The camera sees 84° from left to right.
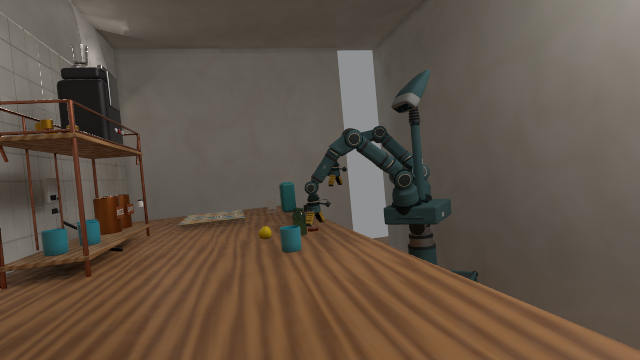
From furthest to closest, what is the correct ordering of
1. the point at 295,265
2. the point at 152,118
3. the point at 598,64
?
the point at 152,118
the point at 598,64
the point at 295,265

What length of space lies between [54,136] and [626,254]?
2.662m

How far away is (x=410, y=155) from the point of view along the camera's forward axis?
7.512 feet

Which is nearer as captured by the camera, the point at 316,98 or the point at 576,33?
the point at 576,33

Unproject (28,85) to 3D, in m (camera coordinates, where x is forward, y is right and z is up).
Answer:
(1.954, -1.591, 0.516)

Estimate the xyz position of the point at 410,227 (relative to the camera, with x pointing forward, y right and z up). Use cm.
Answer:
(209.6, 53.0, -27.8)

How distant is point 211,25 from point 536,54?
9.298 feet

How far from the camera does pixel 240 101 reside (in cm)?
420.8

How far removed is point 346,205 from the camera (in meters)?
4.523

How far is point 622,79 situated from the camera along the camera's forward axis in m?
1.787

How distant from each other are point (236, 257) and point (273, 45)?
3365 millimetres

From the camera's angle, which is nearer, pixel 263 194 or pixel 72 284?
pixel 72 284

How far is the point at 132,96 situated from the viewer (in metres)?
3.930

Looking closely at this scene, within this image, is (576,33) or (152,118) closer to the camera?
(576,33)

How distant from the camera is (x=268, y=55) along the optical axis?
14.063 feet

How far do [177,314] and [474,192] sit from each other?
8.725 ft

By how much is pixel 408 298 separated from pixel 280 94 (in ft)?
12.422

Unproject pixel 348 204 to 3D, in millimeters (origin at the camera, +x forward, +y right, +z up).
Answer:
(4529, 360, -310)

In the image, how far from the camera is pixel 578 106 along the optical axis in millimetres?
2022

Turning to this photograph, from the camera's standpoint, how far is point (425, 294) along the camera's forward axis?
85.0 cm

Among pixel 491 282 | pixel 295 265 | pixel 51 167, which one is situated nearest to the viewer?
pixel 295 265

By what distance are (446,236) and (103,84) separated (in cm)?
298.8

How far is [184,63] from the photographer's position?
4059 mm
